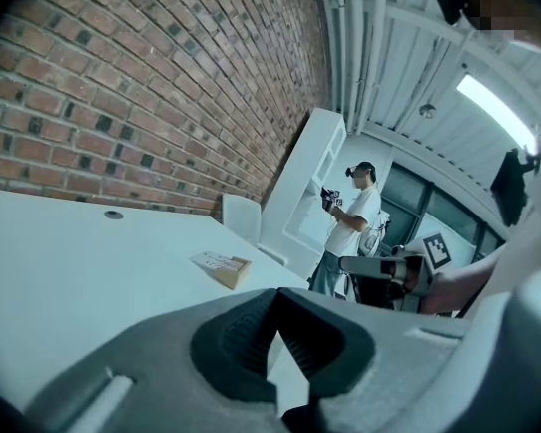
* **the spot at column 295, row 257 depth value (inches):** 45.0
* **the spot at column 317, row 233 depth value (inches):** 81.5
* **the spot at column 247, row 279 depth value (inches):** 16.2
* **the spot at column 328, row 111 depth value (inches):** 43.9
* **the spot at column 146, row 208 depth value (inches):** 19.5
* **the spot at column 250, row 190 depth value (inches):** 42.4
